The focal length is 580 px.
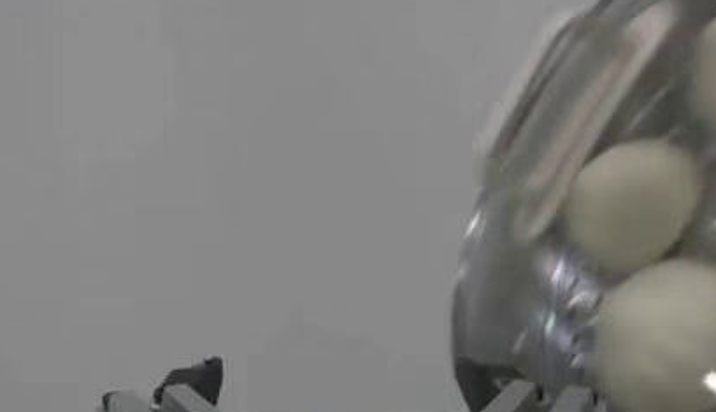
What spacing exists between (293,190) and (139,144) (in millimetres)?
158

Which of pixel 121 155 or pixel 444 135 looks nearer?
pixel 121 155

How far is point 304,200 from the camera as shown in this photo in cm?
58.1

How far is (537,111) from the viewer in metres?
0.398

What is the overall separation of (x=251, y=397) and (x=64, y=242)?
25.1cm

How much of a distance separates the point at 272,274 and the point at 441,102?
0.242 meters

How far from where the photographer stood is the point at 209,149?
0.562 m

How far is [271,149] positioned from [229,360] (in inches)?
8.80

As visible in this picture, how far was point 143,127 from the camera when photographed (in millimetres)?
552

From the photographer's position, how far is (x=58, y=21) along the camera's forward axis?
1.767 ft

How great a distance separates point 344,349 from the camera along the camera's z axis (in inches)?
23.93

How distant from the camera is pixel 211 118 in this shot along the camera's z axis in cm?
55.9

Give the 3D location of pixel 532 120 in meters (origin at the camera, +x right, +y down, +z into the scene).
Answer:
(0.116, -0.057, 0.400)

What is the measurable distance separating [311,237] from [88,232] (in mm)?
224

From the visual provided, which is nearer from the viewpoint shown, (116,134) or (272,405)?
(116,134)

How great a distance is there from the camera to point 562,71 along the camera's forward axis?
1.277 ft

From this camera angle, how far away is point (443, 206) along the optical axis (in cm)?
60.5

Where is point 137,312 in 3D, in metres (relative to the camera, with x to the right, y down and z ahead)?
(-0.227, 0.110, 0.570)

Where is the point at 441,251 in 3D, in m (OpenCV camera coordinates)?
(0.085, 0.048, 0.610)

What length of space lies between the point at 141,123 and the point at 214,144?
0.244 ft
